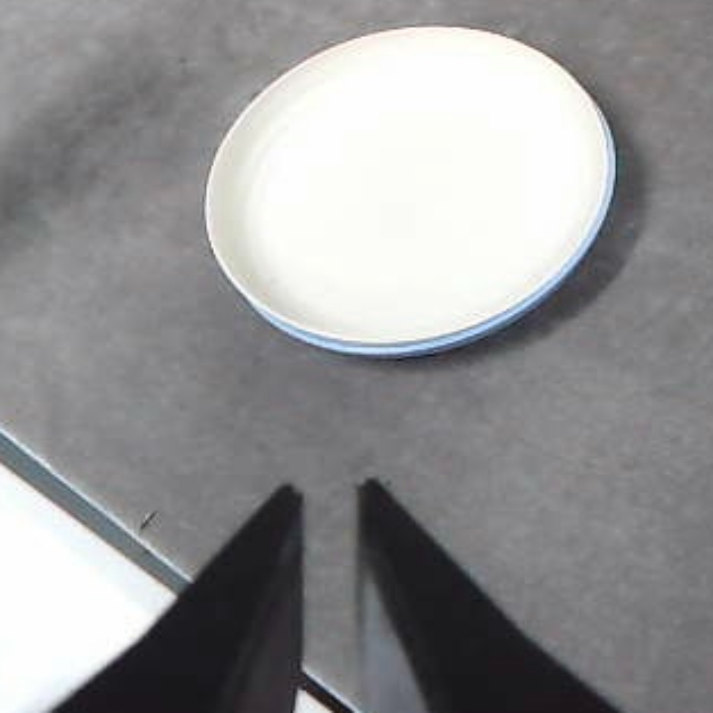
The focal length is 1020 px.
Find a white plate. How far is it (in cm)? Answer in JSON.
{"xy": [407, 185], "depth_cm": 52.9}
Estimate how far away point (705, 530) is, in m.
0.392
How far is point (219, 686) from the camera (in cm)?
7.8
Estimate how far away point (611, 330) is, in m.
0.453
